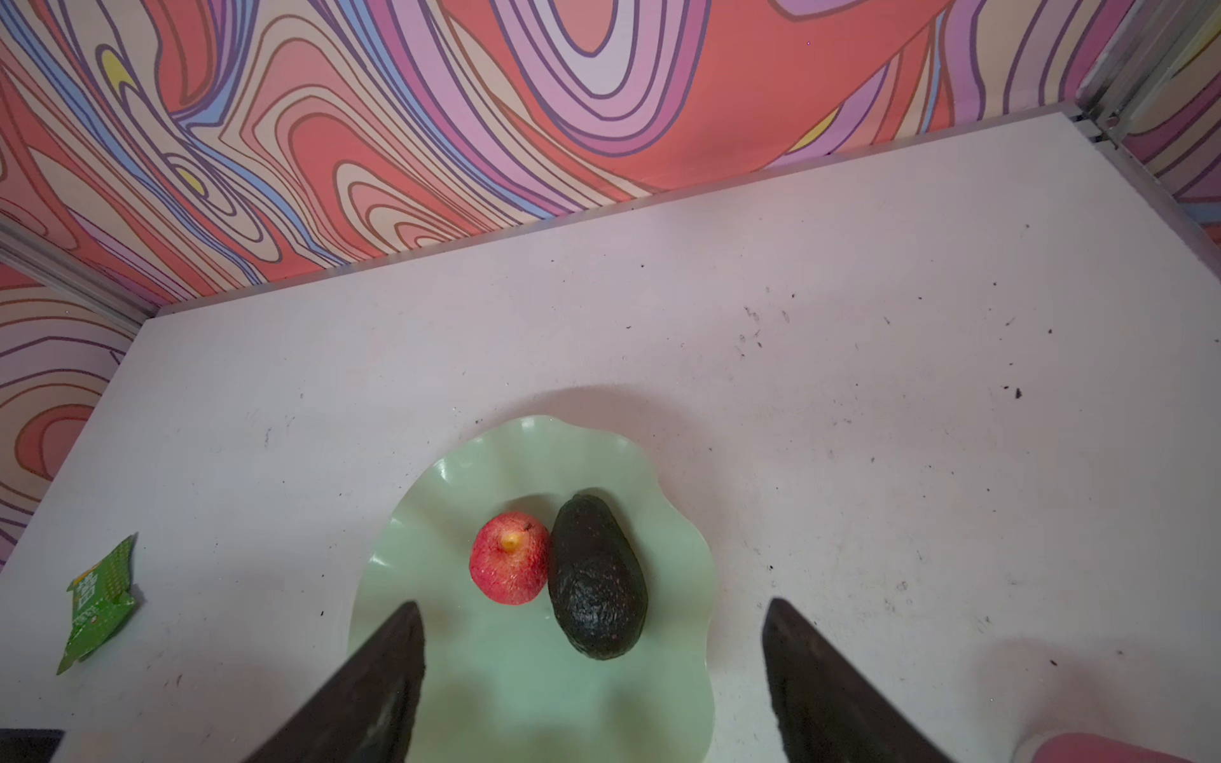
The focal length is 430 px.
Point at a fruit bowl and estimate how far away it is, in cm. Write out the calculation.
Pixel: (515, 697)
Endpoints: (358, 589), (715, 589)
Apparent size = 715 - 358 = 357 px
Physical size: about 22.9 cm
Distance = focal length * physical size / apparent size = 430 * 22.9 / 357 = 27.6 cm
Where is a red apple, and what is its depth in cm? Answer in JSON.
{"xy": [510, 549], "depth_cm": 28.1}
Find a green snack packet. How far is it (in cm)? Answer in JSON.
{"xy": [103, 602], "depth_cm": 38.7}
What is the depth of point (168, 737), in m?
0.33
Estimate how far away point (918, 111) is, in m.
0.42
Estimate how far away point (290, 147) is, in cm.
45.7
